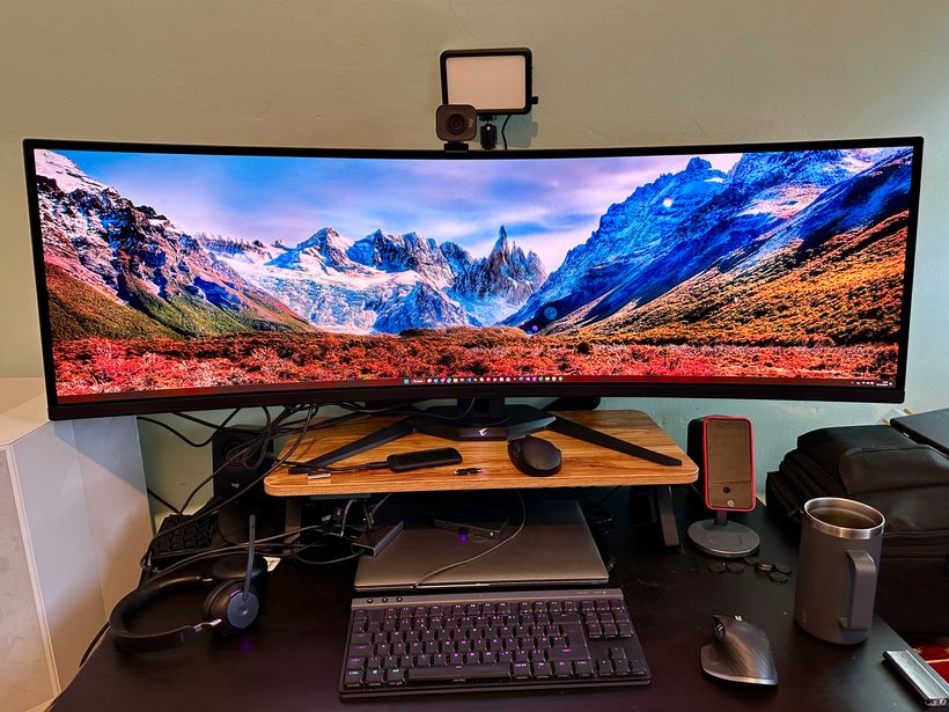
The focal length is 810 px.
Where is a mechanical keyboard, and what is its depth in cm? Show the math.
Pixel: (490, 641)
Edge pixels: (346, 648), (635, 637)
Size in the image = √((635 − 346)² + (648 − 637)²) = 289 px
Real size ≈ 33.9 cm
Depth = focal length × real size ÷ size in the image = 810 × 33.9 ÷ 289 = 95.0 cm
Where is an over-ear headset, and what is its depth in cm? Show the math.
Pixel: (216, 606)
Edge pixels: (111, 636), (266, 574)
Size in the image = √((266 − 111)² + (636 − 574)²) = 167 px
Real size ≈ 20.6 cm
Depth = focal length × real size ÷ size in the image = 810 × 20.6 ÷ 167 = 99.9 cm
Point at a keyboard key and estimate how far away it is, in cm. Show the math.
Pixel: (460, 673)
Edge pixels: (409, 675), (509, 670)
Size in the image = √((509 − 409)² + (675 − 670)²) = 100 px
Real size ≈ 11.3 cm
Depth = focal length × real size ÷ size in the image = 810 × 11.3 ÷ 100 = 91.5 cm
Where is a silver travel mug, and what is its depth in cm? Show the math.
Pixel: (838, 569)
Edge pixels: (833, 641), (841, 498)
Size in the image = √((841 − 833)² + (641 − 498)²) = 143 px
Real size ≈ 16.9 cm
Depth = focal length × real size ÷ size in the image = 810 × 16.9 ÷ 143 = 95.7 cm
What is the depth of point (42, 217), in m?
1.042
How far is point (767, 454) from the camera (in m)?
1.453
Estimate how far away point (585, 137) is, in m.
1.323
